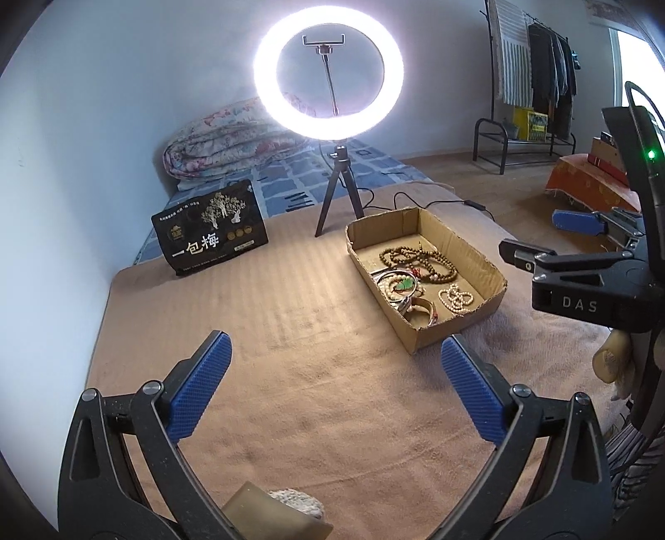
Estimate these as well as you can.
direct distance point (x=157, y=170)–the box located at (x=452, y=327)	1.265 m
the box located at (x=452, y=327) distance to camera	0.297 m
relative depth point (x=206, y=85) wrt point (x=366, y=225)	0.648 m
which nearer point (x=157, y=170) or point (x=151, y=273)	point (x=151, y=273)
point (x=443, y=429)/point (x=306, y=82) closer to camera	point (x=443, y=429)
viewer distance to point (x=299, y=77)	1.297 m
